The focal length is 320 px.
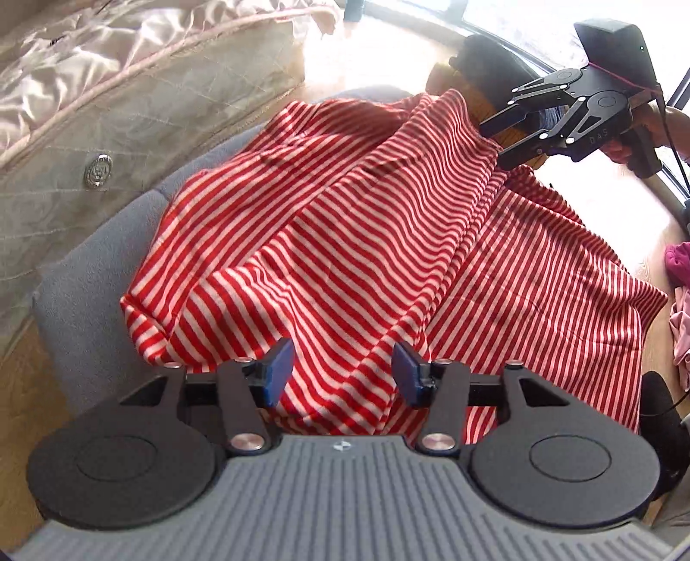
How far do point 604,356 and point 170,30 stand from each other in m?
0.582

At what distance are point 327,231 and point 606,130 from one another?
0.246m

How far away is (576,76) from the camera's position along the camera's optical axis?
0.222 meters

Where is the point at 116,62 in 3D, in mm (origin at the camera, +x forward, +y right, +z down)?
(208, -233, -210)

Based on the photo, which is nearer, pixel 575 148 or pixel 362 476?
pixel 362 476

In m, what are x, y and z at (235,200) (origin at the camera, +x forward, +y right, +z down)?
(0.250, -0.092, -0.058)

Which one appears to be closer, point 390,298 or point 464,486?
point 464,486

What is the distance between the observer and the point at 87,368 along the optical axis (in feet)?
0.599

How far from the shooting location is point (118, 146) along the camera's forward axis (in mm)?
308

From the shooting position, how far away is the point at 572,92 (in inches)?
8.49

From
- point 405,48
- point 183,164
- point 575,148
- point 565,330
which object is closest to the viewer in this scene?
point 575,148

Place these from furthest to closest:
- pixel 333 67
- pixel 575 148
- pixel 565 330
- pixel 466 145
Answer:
pixel 333 67 → pixel 466 145 → pixel 565 330 → pixel 575 148

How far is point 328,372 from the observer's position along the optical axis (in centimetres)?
19.2

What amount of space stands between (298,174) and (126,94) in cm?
24.5

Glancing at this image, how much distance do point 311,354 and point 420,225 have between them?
0.146 metres

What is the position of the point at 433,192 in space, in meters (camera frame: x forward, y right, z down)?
(0.294, 0.082, -0.075)

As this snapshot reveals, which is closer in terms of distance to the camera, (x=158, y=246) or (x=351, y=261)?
(x=158, y=246)

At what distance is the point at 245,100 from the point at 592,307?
0.592 metres

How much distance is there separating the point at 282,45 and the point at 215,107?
0.162m

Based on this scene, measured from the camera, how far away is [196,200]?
229mm

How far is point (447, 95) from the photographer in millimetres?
323

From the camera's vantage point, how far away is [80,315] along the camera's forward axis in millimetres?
199

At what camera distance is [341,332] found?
21.4 centimetres
